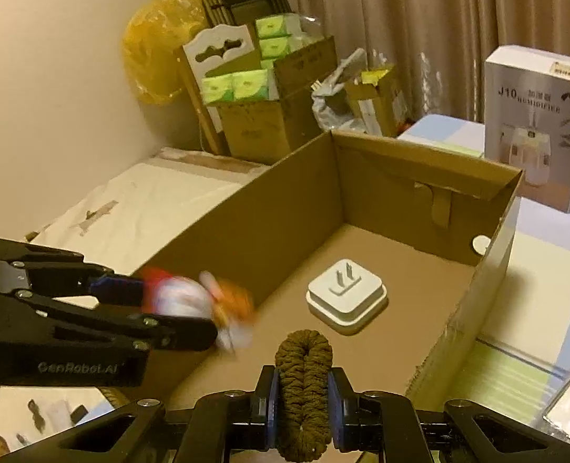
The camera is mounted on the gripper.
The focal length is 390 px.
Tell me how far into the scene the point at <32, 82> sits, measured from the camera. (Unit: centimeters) I'd estimate 118.9cm.
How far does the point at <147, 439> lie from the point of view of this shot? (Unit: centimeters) Estimated at 6.7cm.
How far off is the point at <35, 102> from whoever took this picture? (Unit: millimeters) Maybe 1225mm.
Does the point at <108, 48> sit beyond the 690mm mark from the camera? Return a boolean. true
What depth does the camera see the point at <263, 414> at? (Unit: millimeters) About 89mm.
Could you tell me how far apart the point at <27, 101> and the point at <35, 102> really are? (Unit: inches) Approximately 1.3in.
